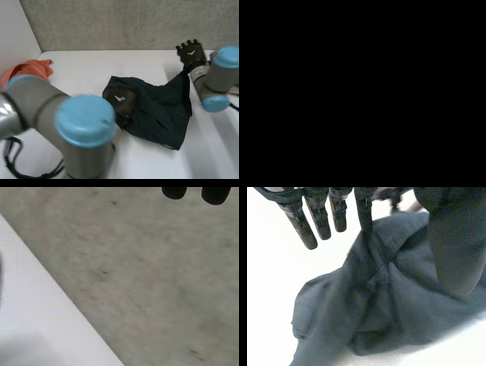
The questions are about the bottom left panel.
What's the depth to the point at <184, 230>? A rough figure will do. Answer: about 51 cm
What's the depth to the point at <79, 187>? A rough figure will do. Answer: about 55 cm
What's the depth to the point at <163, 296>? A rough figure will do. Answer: about 52 cm
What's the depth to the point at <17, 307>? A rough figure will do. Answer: about 37 cm
